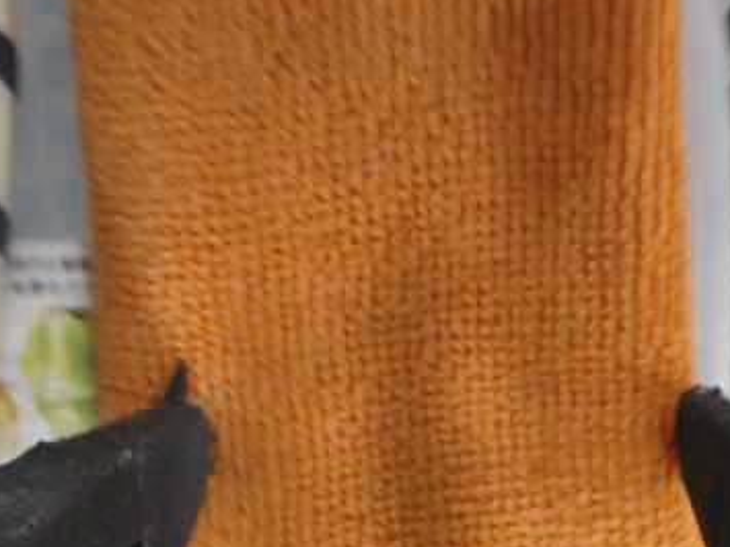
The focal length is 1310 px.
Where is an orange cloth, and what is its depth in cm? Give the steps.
Position in the image: (393, 338)
Endpoints: (99, 359), (688, 340)
Size in pixels = sqrt((688 - 99)^2 + (359 - 340)^2) = 589 px
True size: about 7.4 cm
Depth = focal length * true size / size in pixels = 1310 * 7.4 / 589 = 16.5 cm
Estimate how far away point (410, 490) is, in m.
0.17
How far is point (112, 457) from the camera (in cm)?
13.1
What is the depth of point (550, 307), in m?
0.16
